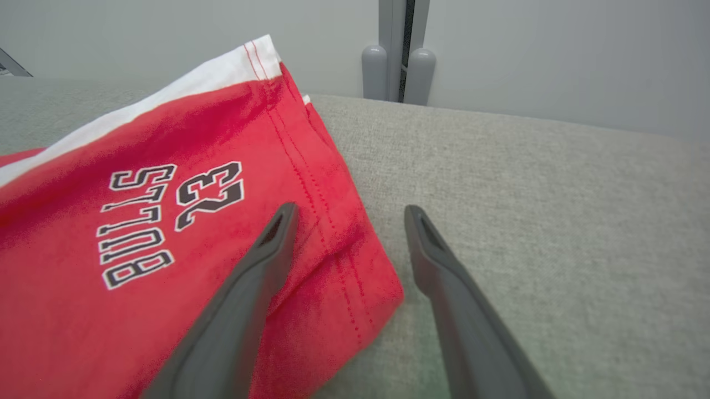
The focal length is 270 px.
Which is nearer to us in this shot, the point at (532, 245) or the point at (373, 167)?
Answer:
the point at (532, 245)
Does the camera see the point at (432, 211) from a shorter distance than the point at (403, 352)? Yes or no?
Answer:
no
How far off is the point at (623, 207) from whoever took this picture (meters)?
Answer:
0.134 m
Tell me the distance between the point at (424, 324) and the point at (532, 245). I need it in meters.
Answer:
0.064 m
Pick the nearer of the point at (576, 177) and the point at (424, 324).
Answer:
the point at (424, 324)
